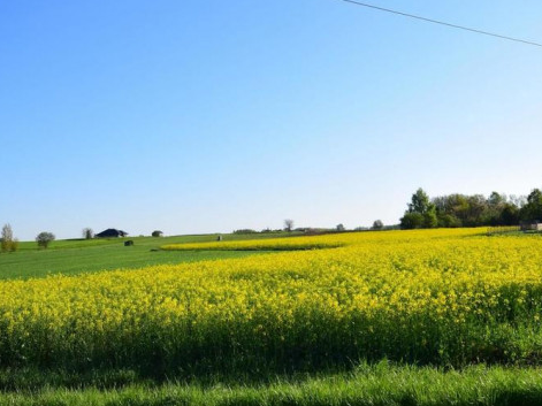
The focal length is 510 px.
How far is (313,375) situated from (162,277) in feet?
32.0

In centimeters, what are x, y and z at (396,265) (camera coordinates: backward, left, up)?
(-1836, -452, -225)

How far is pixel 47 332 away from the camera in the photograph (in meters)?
9.87

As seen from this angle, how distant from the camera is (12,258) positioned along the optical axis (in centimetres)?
6132

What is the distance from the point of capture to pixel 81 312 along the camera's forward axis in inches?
424

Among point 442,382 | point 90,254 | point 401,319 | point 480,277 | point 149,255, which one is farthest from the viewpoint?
point 90,254

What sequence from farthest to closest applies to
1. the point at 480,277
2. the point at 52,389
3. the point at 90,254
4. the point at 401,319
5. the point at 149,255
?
the point at 90,254
the point at 149,255
the point at 480,277
the point at 401,319
the point at 52,389

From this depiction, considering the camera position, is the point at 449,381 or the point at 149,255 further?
the point at 149,255

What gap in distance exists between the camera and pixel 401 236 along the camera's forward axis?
2006 inches

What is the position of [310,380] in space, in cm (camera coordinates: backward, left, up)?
(-654, -50, -228)

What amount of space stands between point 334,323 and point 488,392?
397cm

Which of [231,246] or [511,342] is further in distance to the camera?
[231,246]

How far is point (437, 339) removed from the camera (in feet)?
27.7

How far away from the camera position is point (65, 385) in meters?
7.93

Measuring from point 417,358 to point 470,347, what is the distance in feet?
2.89

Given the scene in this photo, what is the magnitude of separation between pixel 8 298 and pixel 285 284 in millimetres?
7075

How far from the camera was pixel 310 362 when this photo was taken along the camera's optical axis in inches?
322

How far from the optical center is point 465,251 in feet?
72.8

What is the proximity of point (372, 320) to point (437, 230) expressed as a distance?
5391cm

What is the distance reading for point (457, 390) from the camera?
516 centimetres

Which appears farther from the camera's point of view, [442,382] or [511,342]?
[511,342]

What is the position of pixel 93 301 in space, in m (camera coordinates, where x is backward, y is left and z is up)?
(-11.96, 4.13, -2.32)

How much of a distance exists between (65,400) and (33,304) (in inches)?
248
